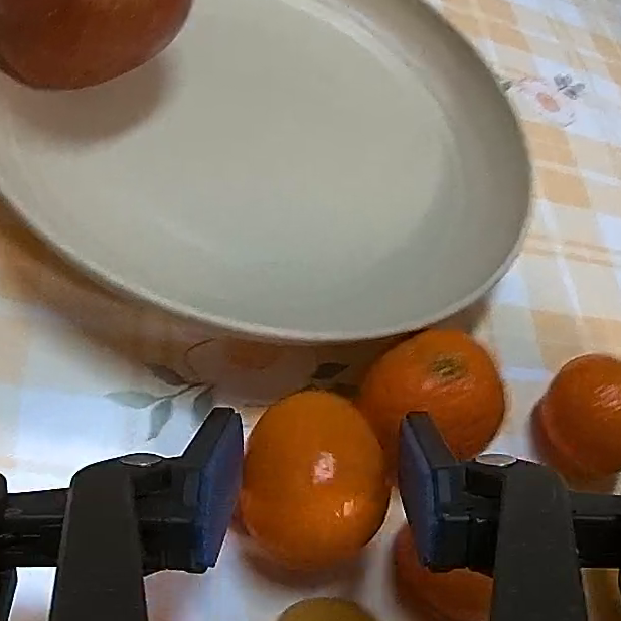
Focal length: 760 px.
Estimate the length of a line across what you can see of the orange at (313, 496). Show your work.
Physical size ≈ 3.8 cm
Edge pixels: (303, 569), (329, 391)
Size in pixels = √((329 - 303)² + (569 - 391)²) = 180 px
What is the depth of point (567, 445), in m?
0.21
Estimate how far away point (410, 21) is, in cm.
29.9
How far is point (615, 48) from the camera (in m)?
0.41
